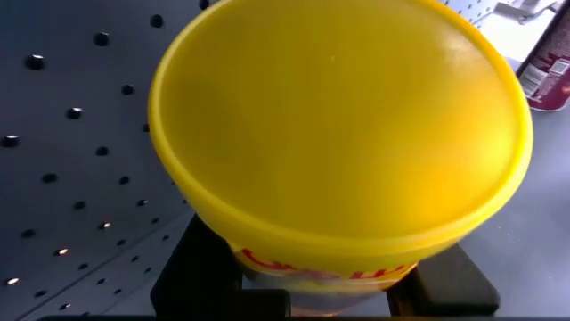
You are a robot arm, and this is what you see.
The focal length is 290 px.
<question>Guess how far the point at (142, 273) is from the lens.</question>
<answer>Approximately 24.7 centimeters.</answer>
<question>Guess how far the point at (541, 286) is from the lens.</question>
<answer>Approximately 23.0 centimeters.</answer>
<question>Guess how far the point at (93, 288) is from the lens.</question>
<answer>Approximately 22.0 centimeters.</answer>
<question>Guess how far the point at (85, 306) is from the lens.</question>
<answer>Approximately 22.5 centimeters.</answer>
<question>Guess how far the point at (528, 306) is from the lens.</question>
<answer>Approximately 22.1 centimeters.</answer>
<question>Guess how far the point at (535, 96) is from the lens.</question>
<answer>Approximately 34.4 centimeters.</answer>
